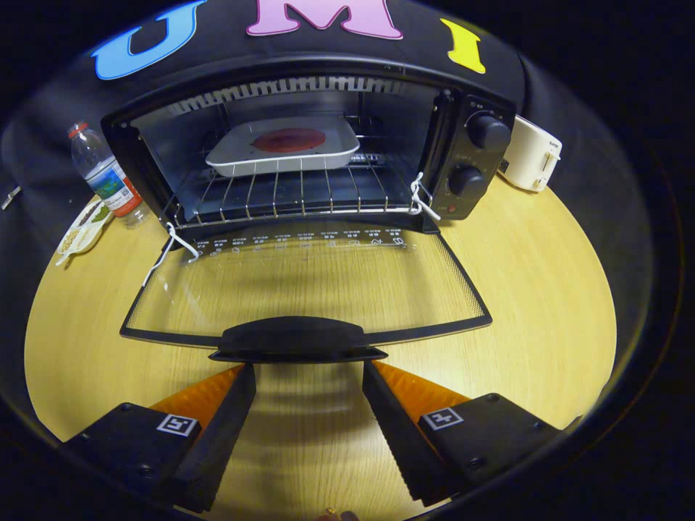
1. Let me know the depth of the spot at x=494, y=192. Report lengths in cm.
33.0 centimetres
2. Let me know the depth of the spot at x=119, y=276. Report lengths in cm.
18.8 centimetres
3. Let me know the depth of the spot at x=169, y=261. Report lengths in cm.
20.3 centimetres
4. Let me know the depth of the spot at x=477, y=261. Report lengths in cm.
23.7 centimetres
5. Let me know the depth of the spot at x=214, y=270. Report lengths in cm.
20.4 centimetres
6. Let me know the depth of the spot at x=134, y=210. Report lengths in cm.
22.2 centimetres
